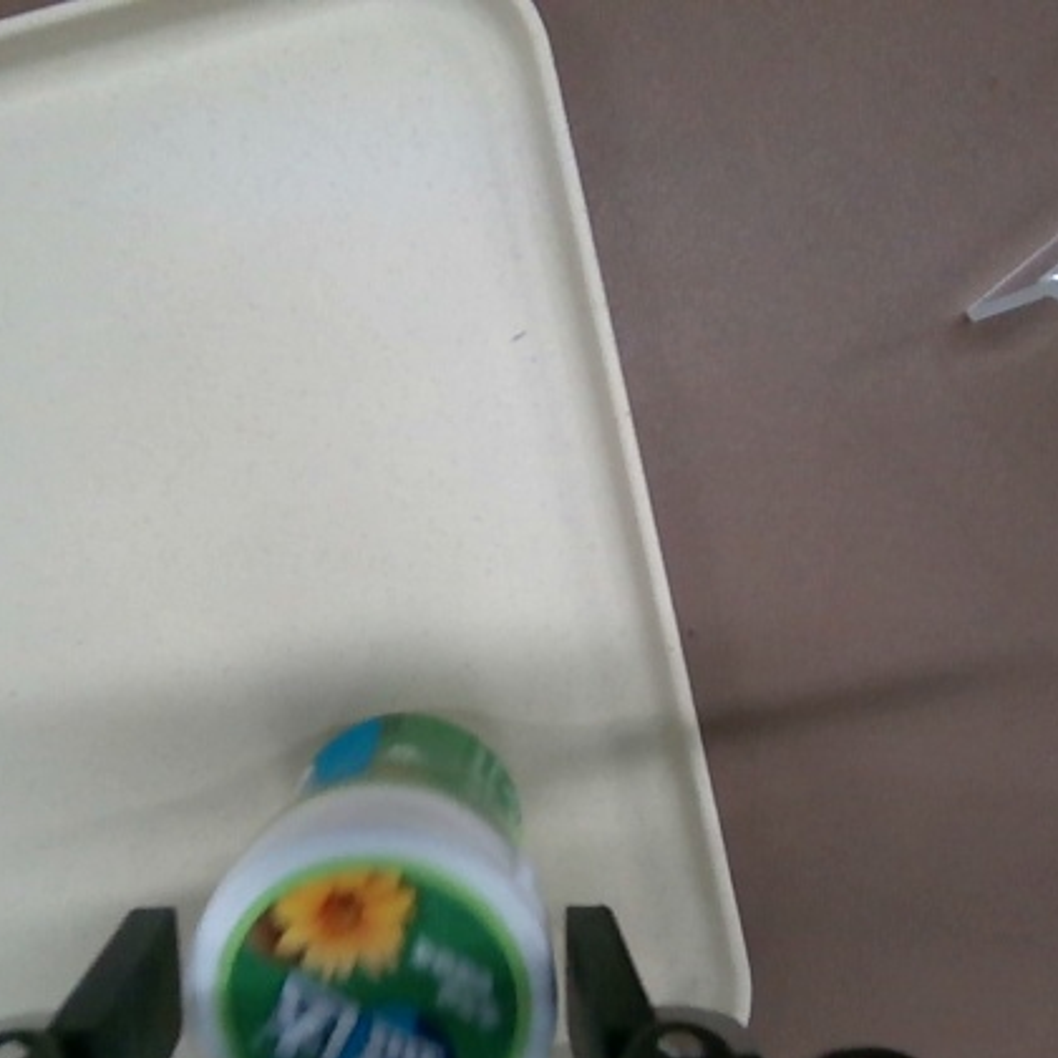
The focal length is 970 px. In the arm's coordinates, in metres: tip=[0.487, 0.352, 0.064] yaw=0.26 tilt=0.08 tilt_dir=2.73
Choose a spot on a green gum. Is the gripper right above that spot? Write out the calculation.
Green gum: at (376, 996)
Spot straight below the gripper: (378, 939)
Offset right in the image ≈ 0.003 m
Offset up in the image ≈ 0.001 m
Image right, in the arm's axes = (cos(yaw), sin(yaw)) = (cos(0.26), sin(0.26)) = (0.966, 0.257)
Image up, in the arm's axes = (-sin(yaw), cos(yaw)) = (-0.257, 0.966)
Move = offset right × image right + offset up × image up = 0.003 × (0.966, 0.257) + 0.001 × (-0.257, 0.966) = (0.003, 0.002) m
New position = tip + move = (0.487, 0.352) + (0.003, 0.002) = (0.490, 0.354) m
Length of the move = √(0.003² + 0.002²) = 0.004 m
Lined up (within 0.02 m)? 0.004 < 0.02, so yes
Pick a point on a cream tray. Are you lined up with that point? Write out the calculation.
Cream tray: at (127, 376)
Spot straight below the gripper: (378, 939)
Offset right in the image ≈ -0.063 m
Offset up in the image ≈ 0.102 m
Image right, in the arm's axes = (cos(yaw), sin(yaw)) = (cos(0.26), sin(0.26)) = (0.966, 0.257)
Image up, in the arm's axes = (-sin(yaw), cos(yaw)) = (-0.257, 0.966)
Move = offset right × image right + offset up × image up = -0.063 × (0.966, 0.257) + 0.102 × (-0.257, 0.966) = (-0.087, 0.082) m
New position = tip + move = (0.487, 0.352) + (-0.087, 0.082) = (0.400, 0.434) m
Length of the move = √((-0.087)² + 0.082²) = 0.120 m
Lined up (within 0.02 m)? 0.120 ≥ 0.02, so no
